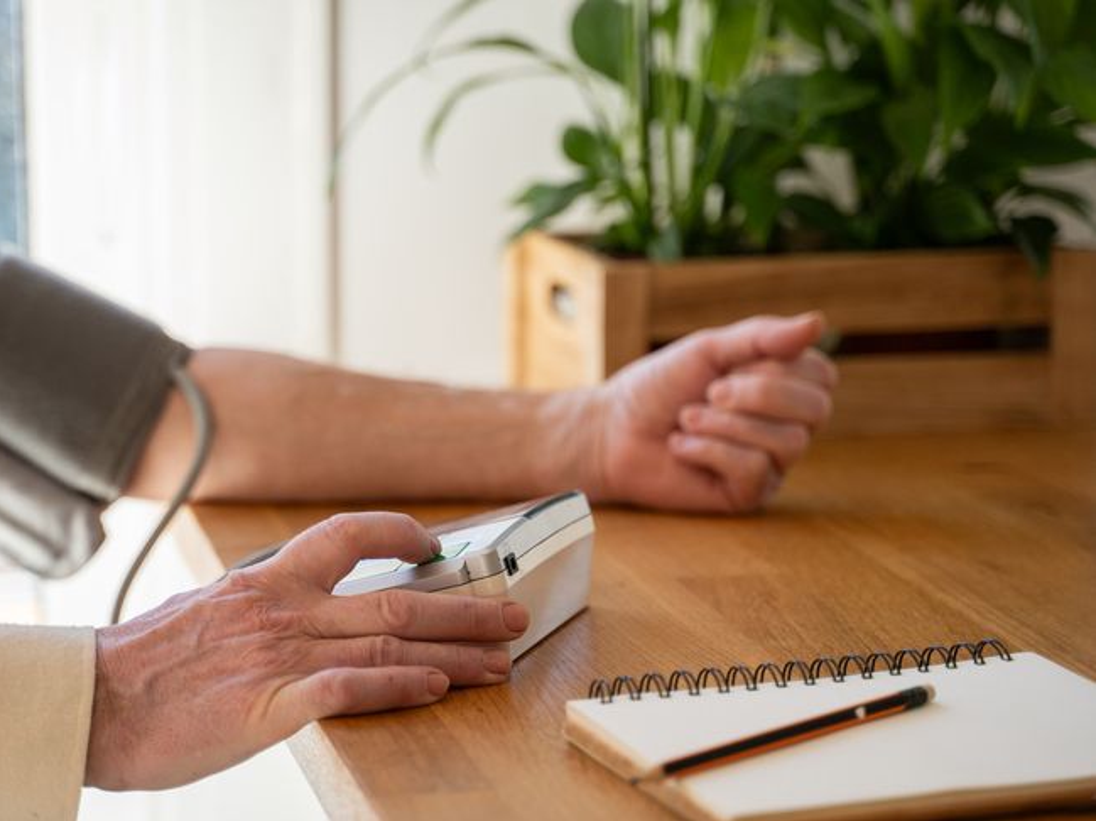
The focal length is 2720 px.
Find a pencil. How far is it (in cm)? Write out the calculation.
Position in the image: (796, 734)
Endpoints: (644, 777), (931, 693)
Span in the image = √((931 − 644)² + (777 − 693)²) = 299 px
Actual span ≈ 11.1 cm
Distance from the camera = focal length × actual span ÷ span in the image = 2720 × 11.1 ÷ 299 = 101.0 cm
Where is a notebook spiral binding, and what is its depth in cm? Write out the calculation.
Position in the image: (791, 671)
Endpoints: (588, 691), (1007, 651)
Span in the image = √((1007 − 588)² + (691 − 651)²) = 421 px
Actual span ≈ 16.9 cm
Distance from the camera = focal length × actual span ÷ span in the image = 2720 × 16.9 ÷ 421 = 109.2 cm
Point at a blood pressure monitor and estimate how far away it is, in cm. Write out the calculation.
Position in the image: (502, 563)
Endpoints: (333, 590), (590, 553)
Span in the image = √((590 − 333)² + (590 − 553)²) = 260 px
Actual span ≈ 11.1 cm
Distance from the camera = focal length × actual span ÷ span in the image = 2720 × 11.1 ÷ 260 = 116.1 cm
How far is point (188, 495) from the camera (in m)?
1.473
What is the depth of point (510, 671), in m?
1.133
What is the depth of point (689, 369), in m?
1.425
